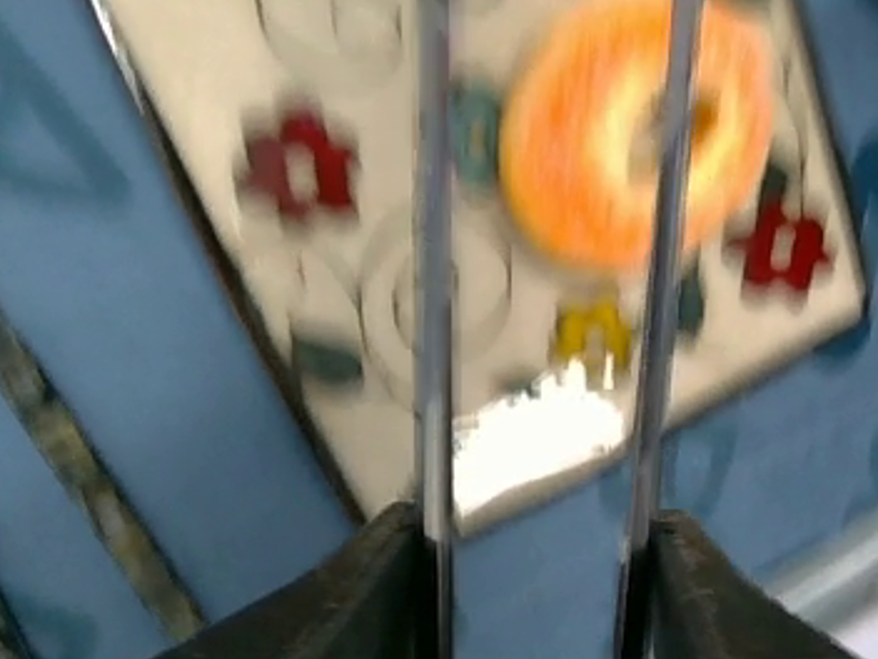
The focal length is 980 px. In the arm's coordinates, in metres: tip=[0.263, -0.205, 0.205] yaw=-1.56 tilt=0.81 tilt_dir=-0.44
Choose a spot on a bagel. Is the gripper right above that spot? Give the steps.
Bagel: pixel (577, 146)
Where the gripper would land: (329, 384)
Error right in the picture ~ 0.071 m
Error up in the picture ~ 0.071 m
Picture right, in the arm's axes = (cos(yaw), sin(yaw)) = (cos(-1.56), sin(-1.56)) = (0.011, -1.000)
Picture up, in the arm's axes = (-sin(yaw), cos(yaw)) = (1.000, 0.011)
Move = error right * picture right + error up * picture up = 0.071 * (0.011, -1.000) + 0.071 * (1.000, 0.011) = (0.072, -0.070) m
Target = tip + move = (0.263, -0.205) + (0.072, -0.070) = (0.335, -0.275) m
Distance to move = sqrt(0.072**2 + (-0.070)**2) = 0.100 m
Lined up (within 0.02 m)? 0.100 >= 0.02, so no
